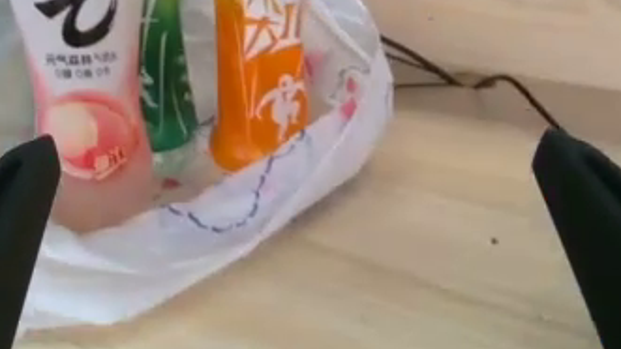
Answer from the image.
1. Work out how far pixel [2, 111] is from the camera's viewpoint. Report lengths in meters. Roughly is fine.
It's about 0.40 meters away.
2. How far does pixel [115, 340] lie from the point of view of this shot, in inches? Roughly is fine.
I'd estimate 11 inches.
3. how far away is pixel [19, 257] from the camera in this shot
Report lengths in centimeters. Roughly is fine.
10 centimeters, roughly.
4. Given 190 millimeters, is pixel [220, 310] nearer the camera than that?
No.
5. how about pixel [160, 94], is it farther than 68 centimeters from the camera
No.
